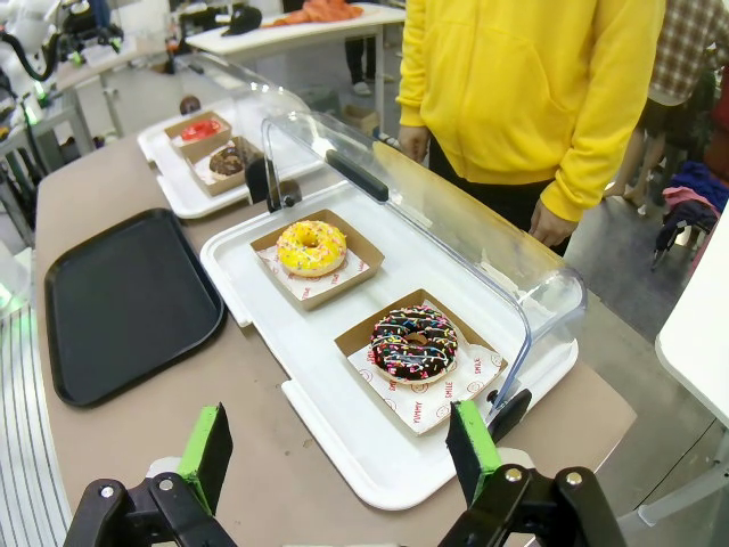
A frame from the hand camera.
Input: Planning a pinch grasp on the donut at 414,342: how wide is it?
Output: 9.0 cm
Input: How far from the camera would you say the donut at 414,342 is?
Output: 45.0 cm
Input: dist the white display tray at 393,467 to the donut at 414,342?
Output: 13.9 cm
